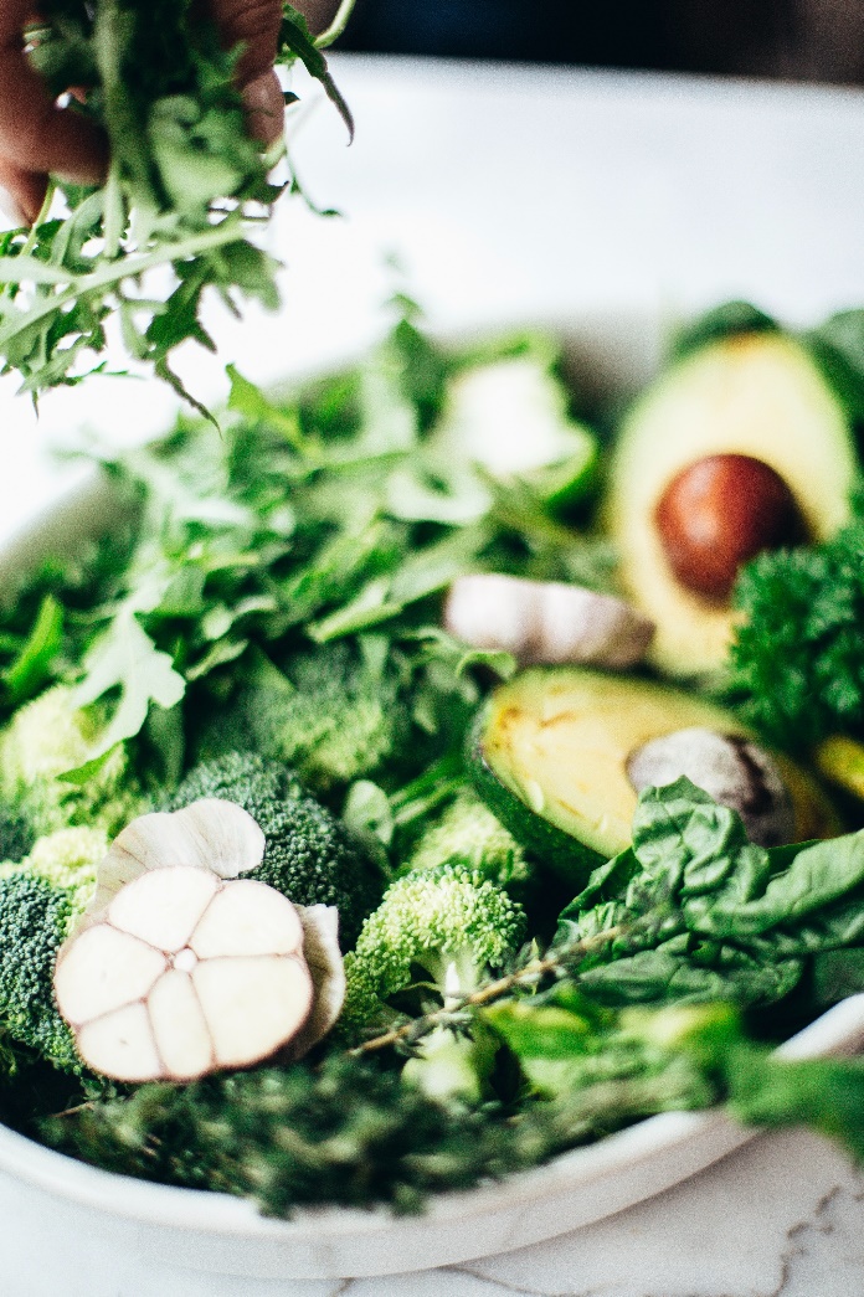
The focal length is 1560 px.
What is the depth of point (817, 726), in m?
0.384
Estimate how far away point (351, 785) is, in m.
0.381
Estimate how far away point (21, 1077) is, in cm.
32.7
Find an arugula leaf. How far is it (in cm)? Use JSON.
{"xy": [127, 678], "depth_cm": 37.2}
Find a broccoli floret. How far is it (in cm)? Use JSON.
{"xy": [293, 835], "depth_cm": 33.8}
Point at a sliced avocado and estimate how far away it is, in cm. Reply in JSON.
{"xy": [589, 755], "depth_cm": 36.5}
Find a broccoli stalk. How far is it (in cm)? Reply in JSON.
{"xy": [443, 955], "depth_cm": 32.9}
